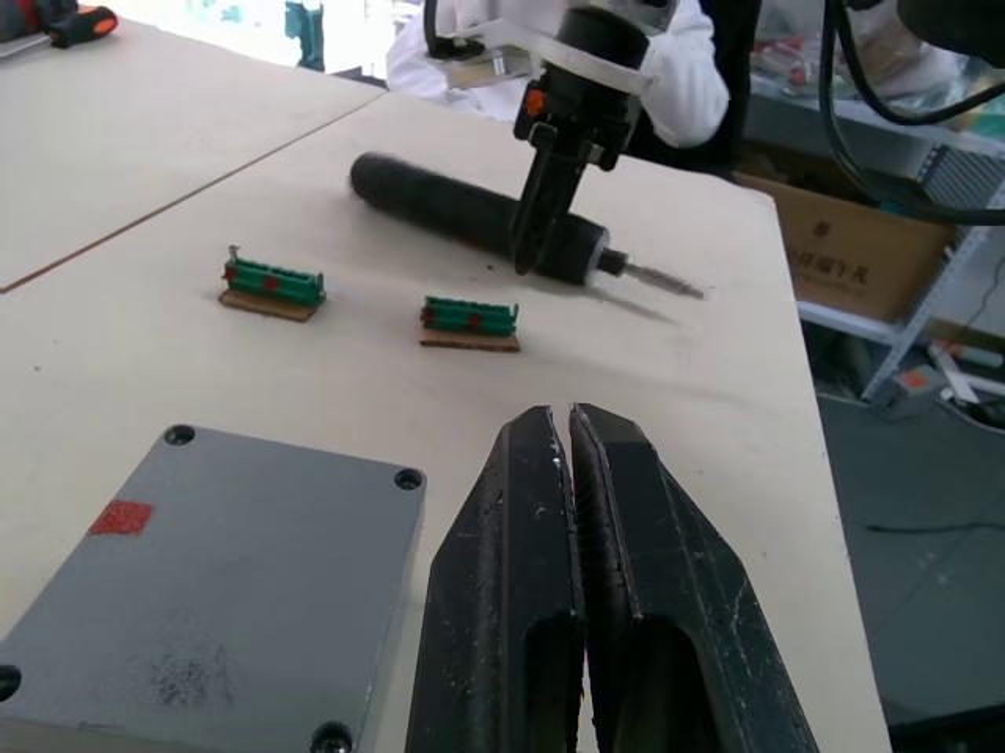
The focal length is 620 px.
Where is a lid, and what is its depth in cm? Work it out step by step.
Pixel: (203, 606)
Endpoints: (43, 589), (407, 589)
Size in the image = 407 − 43 = 364 px
True size ≈ 7.7 cm
Depth = focal length × true size / size in the image = 620 × 7.7 / 364 = 13.1 cm
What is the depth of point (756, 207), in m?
0.572
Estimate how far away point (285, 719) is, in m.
0.117
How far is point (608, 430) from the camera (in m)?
0.083
